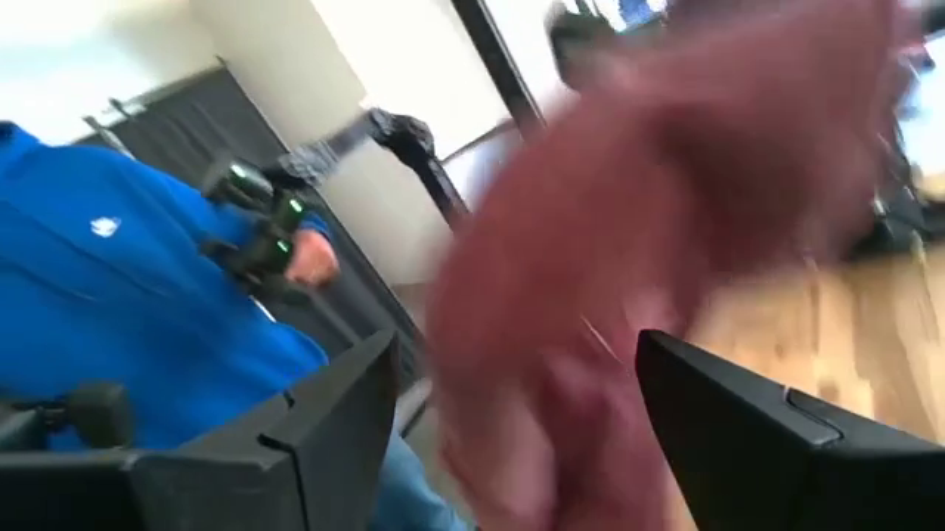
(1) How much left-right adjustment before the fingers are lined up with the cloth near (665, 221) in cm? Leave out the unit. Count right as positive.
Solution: 4.0
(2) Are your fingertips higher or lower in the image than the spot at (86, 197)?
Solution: lower
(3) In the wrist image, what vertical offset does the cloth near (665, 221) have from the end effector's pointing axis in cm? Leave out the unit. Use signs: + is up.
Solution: 2.1
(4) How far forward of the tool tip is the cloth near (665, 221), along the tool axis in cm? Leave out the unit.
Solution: 3.2
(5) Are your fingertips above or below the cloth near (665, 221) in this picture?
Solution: below
